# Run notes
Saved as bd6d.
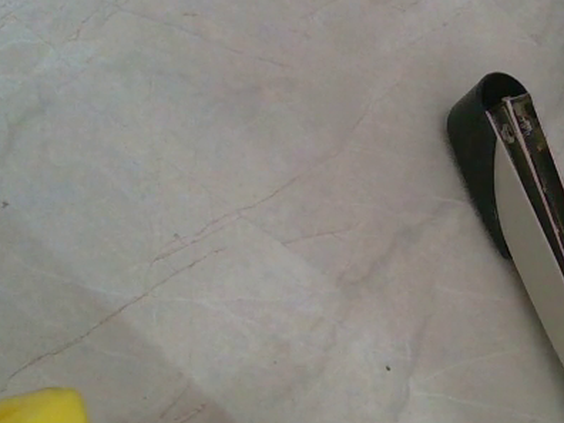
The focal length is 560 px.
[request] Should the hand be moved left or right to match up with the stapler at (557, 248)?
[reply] right
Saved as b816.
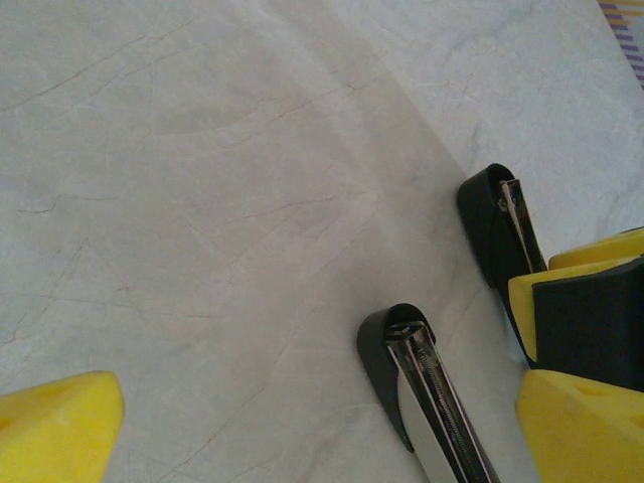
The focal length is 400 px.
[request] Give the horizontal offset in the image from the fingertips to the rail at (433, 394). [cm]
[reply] 4.8 cm to the right
